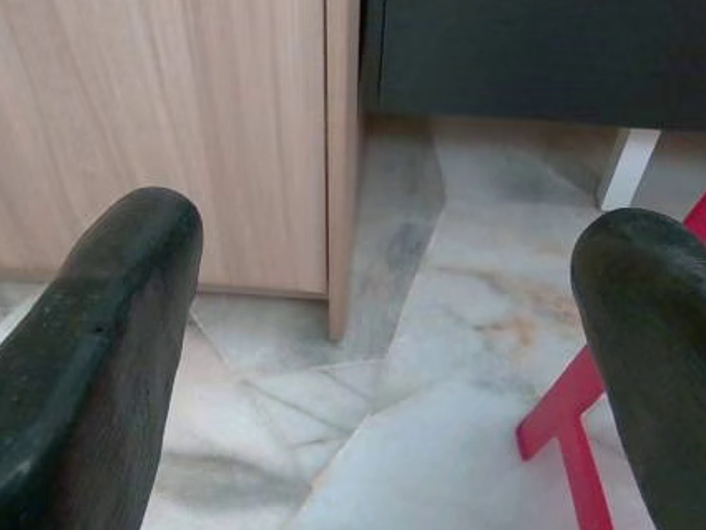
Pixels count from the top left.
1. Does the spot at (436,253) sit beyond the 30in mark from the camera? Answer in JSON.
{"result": true}
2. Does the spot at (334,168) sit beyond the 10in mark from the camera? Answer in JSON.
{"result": true}
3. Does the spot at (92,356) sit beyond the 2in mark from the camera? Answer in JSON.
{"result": true}
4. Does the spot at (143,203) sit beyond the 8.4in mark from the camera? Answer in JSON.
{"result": false}
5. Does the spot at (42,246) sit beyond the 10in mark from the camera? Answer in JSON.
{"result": true}
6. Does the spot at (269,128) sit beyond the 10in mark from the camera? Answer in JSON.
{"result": true}
